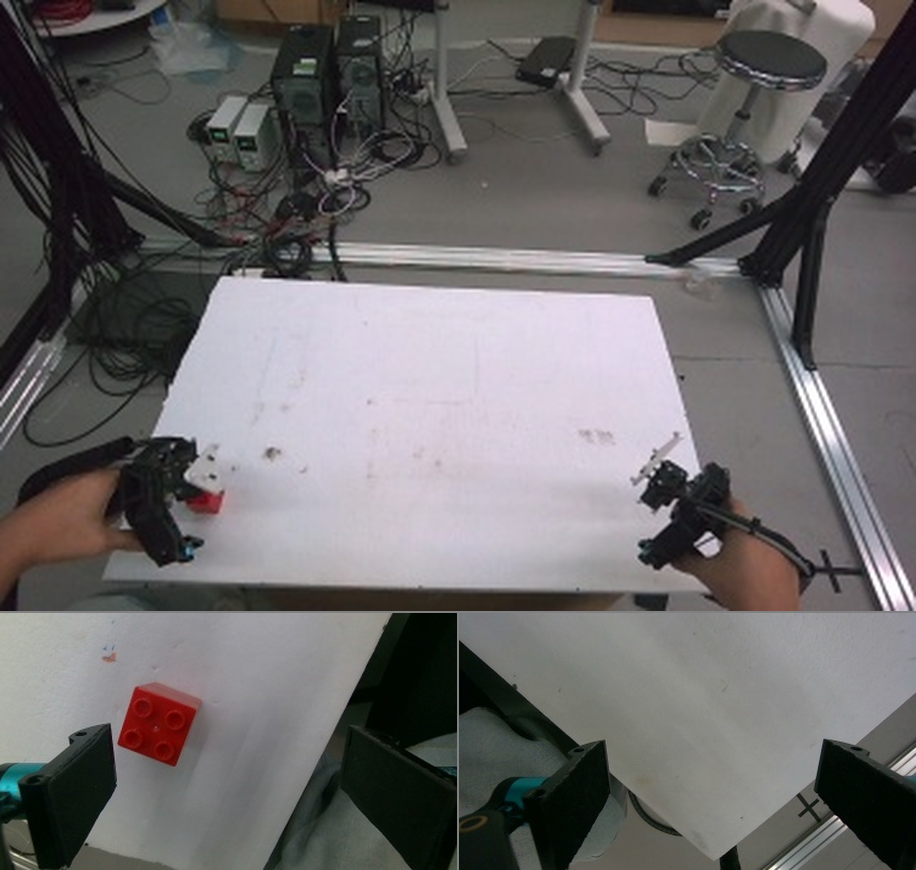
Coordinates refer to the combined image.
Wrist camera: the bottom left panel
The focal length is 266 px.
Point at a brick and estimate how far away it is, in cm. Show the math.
Pixel: (159, 724)
Endpoints: (128, 710), (188, 733)
Span in the image = √((188 - 128)² + (733 - 710)²) = 64 px
Real span ≈ 3.1 cm
Distance from the camera = focal length × real span / span in the image = 266 × 3.1 / 64 = 12.9 cm
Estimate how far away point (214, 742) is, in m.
0.163
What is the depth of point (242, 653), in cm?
15.3
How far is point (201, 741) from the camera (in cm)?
16.4
